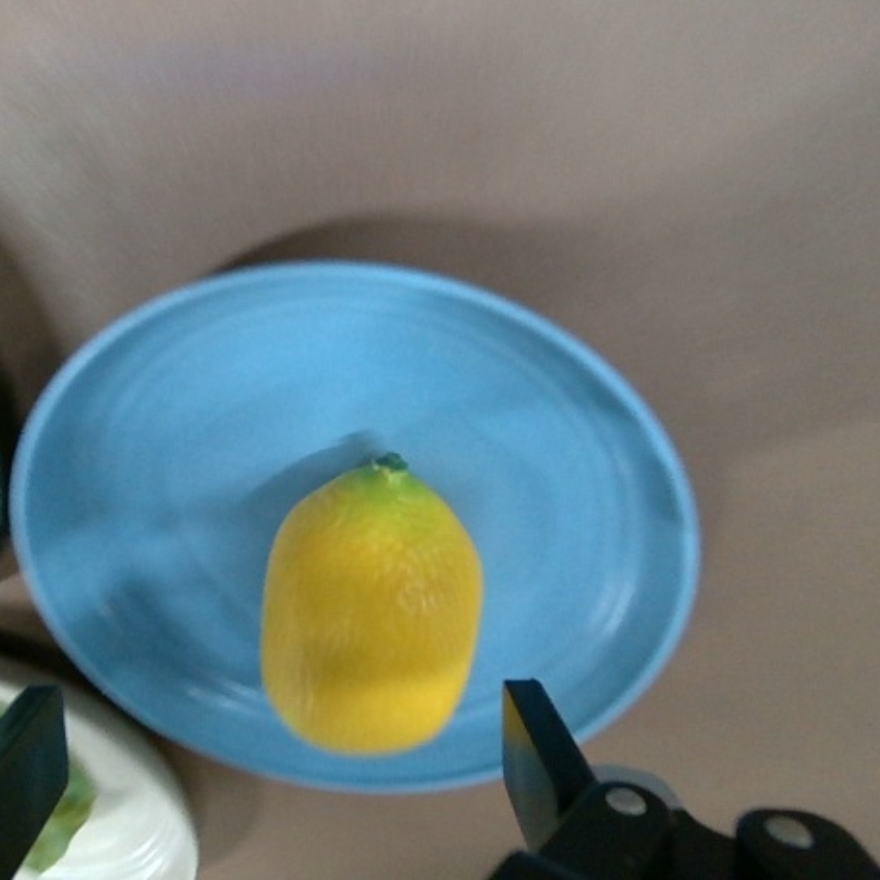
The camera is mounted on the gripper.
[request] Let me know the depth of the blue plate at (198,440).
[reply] About 9.3 inches.
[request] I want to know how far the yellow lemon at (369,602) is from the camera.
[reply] About 7.4 inches.
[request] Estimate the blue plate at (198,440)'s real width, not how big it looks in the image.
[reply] About 8.2 inches.
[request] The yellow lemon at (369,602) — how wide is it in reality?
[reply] About 2.3 inches.
